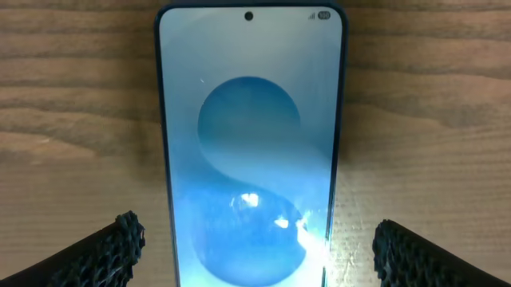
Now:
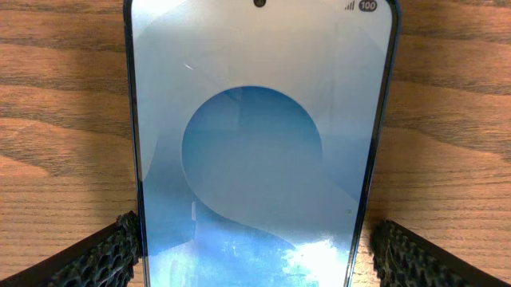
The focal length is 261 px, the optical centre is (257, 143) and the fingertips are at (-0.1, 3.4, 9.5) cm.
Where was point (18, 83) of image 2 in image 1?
[75, 86]
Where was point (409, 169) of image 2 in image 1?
[370, 135]
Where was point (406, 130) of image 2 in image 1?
[364, 105]
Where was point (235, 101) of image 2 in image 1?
[236, 89]
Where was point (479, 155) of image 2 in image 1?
[422, 122]
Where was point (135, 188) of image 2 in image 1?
[163, 161]
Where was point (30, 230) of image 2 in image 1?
[83, 201]
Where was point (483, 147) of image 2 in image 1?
[424, 116]
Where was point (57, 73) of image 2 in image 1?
[104, 77]
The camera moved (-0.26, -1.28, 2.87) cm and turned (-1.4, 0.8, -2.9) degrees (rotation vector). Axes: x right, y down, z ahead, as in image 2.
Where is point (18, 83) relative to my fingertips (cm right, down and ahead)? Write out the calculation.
In image 1: (75, 86)
Lens distortion: small
Corrected for the turn = (75, 86) rotated by (1.4, -0.8, 2.9) degrees = (72, 69)
Parallax in x = 72 - 18 = 54 px
Pixels from centre = 72 - 257 = -185 px
Depth = (focal length × move right - pixels from centre × move ahead) / parallax = (261 × (-0.26) - (-185) × 2.87) / 54 = (-67.86 - (-530.95)) / 54 = 463.09 / 54 = 8.6 cm
Right of the camera ≈ -8.0 cm
Down from the camera ≈ -2.0 cm
From the fingertips = (right, down, depth) - fingertips = (-8.0, -2.0, 8.6) - (-0.1, 3.4, 9.5) = (-7.9, -5.4, -0.9) cm
Between the fingers? no
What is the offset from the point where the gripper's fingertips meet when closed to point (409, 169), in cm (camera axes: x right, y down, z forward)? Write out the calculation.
In image 1: (370, 135)
Lens distortion: small
Corrected for the turn = (370, 135) rotated by (1.4, -0.8, 2.9) degrees = (366, 134)
Parallax in x = 366 - 409 = -43 px
Pixels from centre = 366 - 257 = 109 px
Depth = (focal length × move right - pixels from centre × move ahead) / parallax = (261 × (-0.26) - 109 × 2.87) / (-43) = (-67.86 - 312.83) / (-43) = -380.69 / (-43) = 8.9 cm
Right of the camera = (x - centre x) × depth / focal length = (409 - 257) × 8.9 / 261 = 5.2 cm
Down from the camera = (y - centre y) × depth / focal length = (169 - 143) × 8.9 / 261 = 0.9 cm
From the fingertips = (right, down, depth) - fingertips = (5.2, 0.9, 8.9) - (-0.1, 3.4, 9.5) = (5.3, -2.5, -0.6) cm
Between the fingers? no
